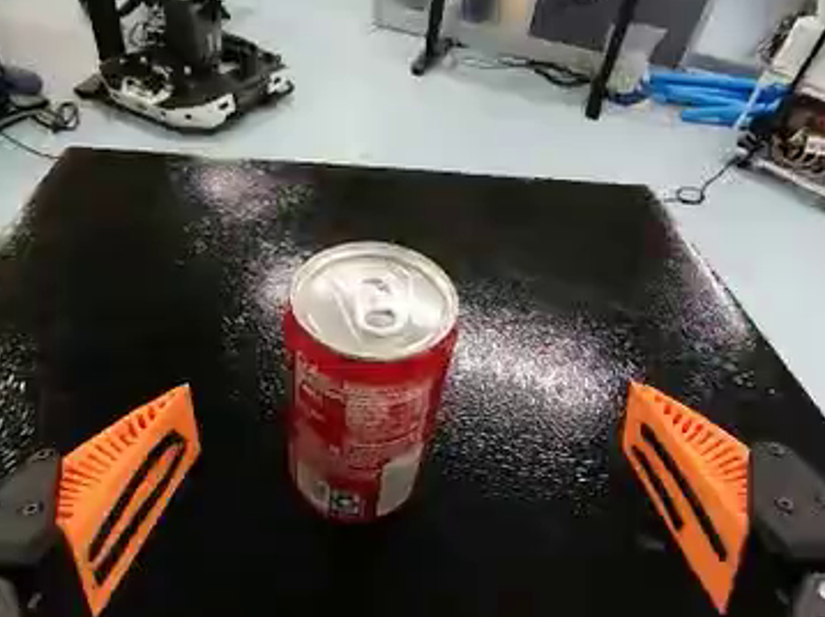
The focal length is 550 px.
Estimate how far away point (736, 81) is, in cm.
280.3
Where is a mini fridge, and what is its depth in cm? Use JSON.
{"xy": [526, 261], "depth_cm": 37.0}
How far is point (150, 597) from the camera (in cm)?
19.2
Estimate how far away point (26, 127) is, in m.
1.89
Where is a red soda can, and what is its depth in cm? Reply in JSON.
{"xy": [369, 397], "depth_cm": 16.9}
